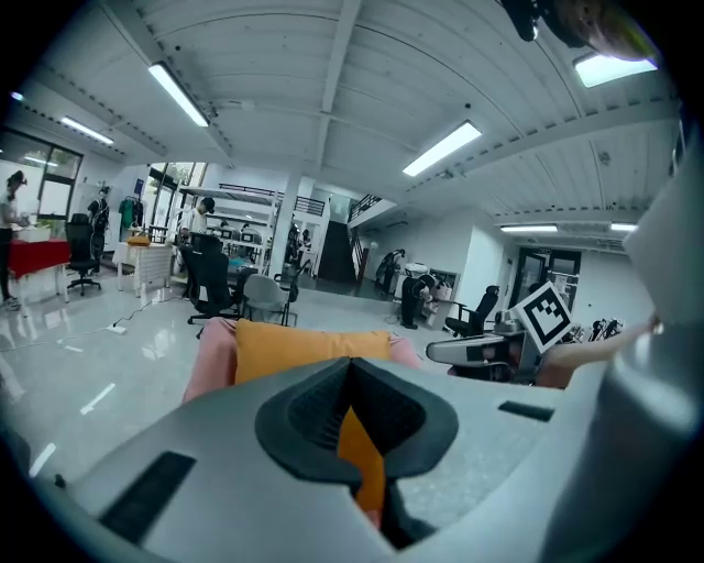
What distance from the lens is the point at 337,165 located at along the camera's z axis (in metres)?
2.929

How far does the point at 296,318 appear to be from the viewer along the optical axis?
2488mm

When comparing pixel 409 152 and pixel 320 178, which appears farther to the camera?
pixel 320 178

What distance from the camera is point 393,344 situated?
51.1 centimetres

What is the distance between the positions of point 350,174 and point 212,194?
109.58 inches

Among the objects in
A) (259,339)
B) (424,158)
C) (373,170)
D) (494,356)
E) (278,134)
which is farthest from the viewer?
(373,170)

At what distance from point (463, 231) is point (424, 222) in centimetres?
136.8

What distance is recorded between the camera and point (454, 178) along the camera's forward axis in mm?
2350

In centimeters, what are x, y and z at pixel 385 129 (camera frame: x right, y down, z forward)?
(44.8, -195.8, 172.0)

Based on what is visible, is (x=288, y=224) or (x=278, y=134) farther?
(x=288, y=224)

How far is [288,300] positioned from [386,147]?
2.583 metres

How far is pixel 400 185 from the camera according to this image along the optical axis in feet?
10.533

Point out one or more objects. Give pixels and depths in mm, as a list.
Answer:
- pillow [298,346]: 339 mm

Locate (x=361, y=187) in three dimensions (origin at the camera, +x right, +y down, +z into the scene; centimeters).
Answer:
(21.1, -191.9, 324.3)

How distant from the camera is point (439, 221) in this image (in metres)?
3.912

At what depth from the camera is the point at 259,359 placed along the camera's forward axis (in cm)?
29.6

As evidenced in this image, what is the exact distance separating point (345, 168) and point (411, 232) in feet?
9.154

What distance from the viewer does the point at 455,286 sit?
3.244 metres
